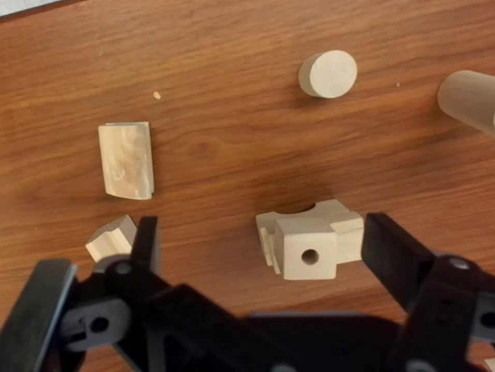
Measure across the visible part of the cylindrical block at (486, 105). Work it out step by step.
Real span ≈ 3.5 cm
Opposite edges: (480, 129), (494, 76)
Span in pixels = √((494 − 480)² + (129 − 76)²) = 55 px
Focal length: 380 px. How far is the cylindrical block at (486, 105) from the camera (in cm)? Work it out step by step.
Depth = focal length × real span ÷ span in pixels = 380 × 3.5 ÷ 55 = 24.2 cm
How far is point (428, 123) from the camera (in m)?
0.271
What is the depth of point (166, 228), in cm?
29.8
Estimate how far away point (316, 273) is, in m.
0.222
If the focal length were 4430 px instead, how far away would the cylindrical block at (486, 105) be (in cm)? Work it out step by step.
Depth = focal length × real span ÷ span in pixels = 4430 × 3.5 ÷ 55 = 281.9 cm
